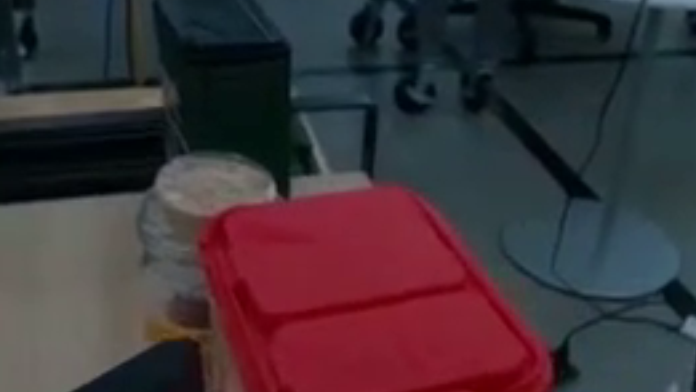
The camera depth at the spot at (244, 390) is 0.14 m.
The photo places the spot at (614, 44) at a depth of 3.05 m.
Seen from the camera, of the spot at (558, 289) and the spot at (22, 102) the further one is the spot at (558, 289).
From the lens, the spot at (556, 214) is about 2.04 m away.
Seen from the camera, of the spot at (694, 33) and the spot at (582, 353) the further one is the spot at (694, 33).
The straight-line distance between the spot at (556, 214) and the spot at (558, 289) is 0.29 m.
